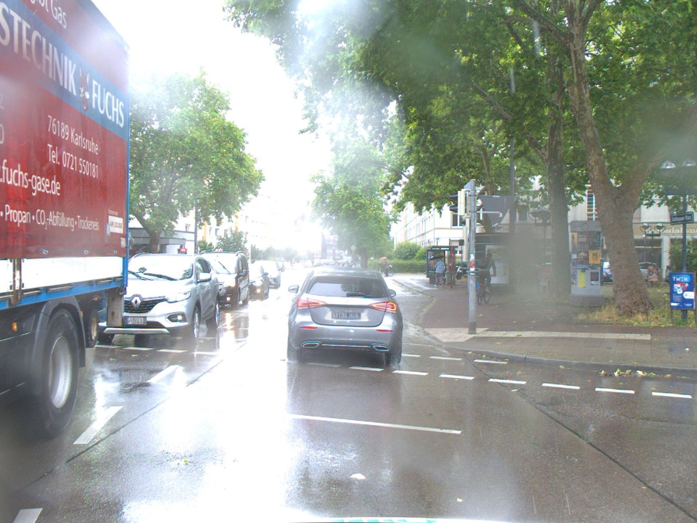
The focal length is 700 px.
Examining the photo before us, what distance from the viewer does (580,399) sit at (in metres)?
8.64

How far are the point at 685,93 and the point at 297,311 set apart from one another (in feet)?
79.0

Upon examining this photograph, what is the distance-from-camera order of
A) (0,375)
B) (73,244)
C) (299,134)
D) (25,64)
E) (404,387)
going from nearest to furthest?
(25,64) < (0,375) < (73,244) < (404,387) < (299,134)

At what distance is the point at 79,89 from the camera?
633 centimetres

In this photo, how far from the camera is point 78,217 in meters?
6.30

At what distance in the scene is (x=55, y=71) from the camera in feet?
18.5

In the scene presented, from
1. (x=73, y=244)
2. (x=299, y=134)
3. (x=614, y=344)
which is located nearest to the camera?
(x=73, y=244)

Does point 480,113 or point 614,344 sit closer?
point 614,344

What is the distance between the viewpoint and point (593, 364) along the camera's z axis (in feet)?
37.4

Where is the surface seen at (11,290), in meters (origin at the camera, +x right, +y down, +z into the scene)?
(-2.31, 0.19, 4.81)

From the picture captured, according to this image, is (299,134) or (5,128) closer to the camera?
(5,128)

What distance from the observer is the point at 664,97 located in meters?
27.6

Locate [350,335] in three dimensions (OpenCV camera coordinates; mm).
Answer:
(33, 1007, 10057)

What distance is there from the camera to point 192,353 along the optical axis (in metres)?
12.3

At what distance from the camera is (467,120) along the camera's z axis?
32.9 metres

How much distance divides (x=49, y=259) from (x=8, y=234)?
0.83 m

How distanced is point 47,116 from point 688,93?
2980 cm

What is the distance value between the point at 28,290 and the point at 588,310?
20.1 m

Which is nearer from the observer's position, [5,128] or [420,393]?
[5,128]

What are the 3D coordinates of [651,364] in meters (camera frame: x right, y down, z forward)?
(4.86, 1.57, 11.31)

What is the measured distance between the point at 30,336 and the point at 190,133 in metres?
50.7

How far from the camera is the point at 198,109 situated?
6708 centimetres

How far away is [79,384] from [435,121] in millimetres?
28345
